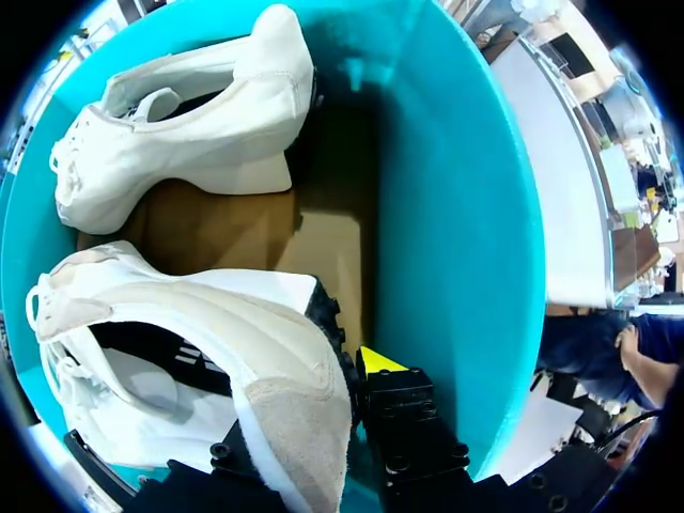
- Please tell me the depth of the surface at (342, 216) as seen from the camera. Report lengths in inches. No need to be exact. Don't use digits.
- seven inches
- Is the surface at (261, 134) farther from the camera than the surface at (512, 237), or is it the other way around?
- the surface at (261, 134)
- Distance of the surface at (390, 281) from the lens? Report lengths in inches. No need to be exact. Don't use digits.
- six inches
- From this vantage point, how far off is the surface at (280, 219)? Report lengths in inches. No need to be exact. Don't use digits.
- seven inches
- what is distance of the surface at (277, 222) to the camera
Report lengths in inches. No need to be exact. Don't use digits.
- seven inches
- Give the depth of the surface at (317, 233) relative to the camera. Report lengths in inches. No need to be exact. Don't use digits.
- seven inches
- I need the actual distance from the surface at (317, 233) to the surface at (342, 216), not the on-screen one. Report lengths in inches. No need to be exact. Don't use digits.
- one inch
